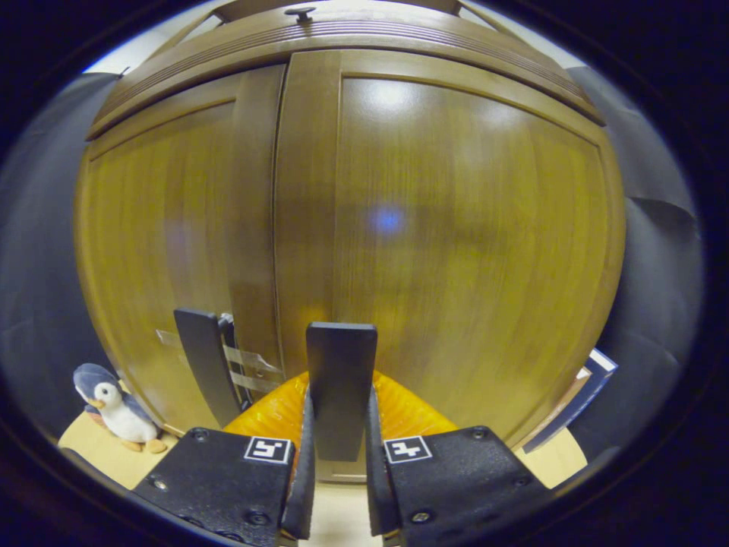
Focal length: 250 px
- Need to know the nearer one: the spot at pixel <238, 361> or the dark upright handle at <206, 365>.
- Closer: the dark upright handle at <206, 365>
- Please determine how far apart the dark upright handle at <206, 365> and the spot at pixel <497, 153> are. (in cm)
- Estimated: 22.9 centimeters.
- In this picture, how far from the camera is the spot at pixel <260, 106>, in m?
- Around 0.105 meters.
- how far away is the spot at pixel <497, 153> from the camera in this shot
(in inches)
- Close to 4.4 inches.
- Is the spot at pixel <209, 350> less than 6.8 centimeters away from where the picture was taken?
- no
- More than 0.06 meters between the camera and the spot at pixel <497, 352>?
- yes
